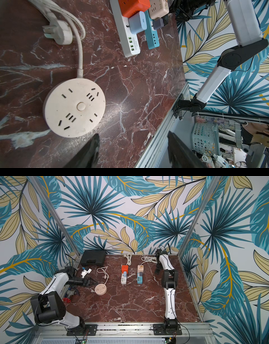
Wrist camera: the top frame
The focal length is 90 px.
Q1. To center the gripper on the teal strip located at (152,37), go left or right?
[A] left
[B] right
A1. [B] right

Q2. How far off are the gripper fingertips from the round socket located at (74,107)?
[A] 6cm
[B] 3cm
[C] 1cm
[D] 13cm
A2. [D] 13cm

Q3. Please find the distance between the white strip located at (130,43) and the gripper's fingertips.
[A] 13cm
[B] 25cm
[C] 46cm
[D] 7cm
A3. [B] 25cm

